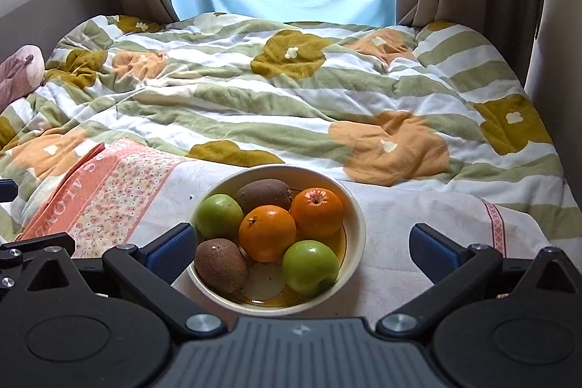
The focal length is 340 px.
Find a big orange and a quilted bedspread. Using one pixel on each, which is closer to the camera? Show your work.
Big orange: at (266, 232), depth: about 31.7 cm
Quilted bedspread: at (428, 109), depth: about 78.4 cm
Comparison: 31.7 < 78.4
Closer to the camera: big orange
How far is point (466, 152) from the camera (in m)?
0.684
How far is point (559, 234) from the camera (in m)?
0.466
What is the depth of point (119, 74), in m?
1.047
